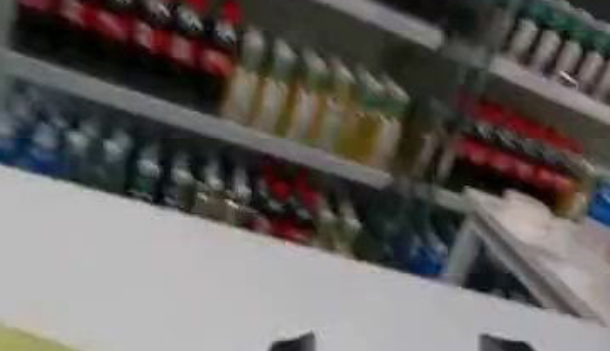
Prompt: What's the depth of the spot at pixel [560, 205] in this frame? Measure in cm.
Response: 153.5

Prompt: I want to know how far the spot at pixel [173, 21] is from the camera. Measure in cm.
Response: 123.7

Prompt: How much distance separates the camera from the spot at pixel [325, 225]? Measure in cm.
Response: 139.1

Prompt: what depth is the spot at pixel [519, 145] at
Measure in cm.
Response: 146.1

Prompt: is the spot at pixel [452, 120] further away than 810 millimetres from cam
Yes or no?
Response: Yes

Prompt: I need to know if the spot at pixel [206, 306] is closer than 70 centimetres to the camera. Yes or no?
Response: Yes

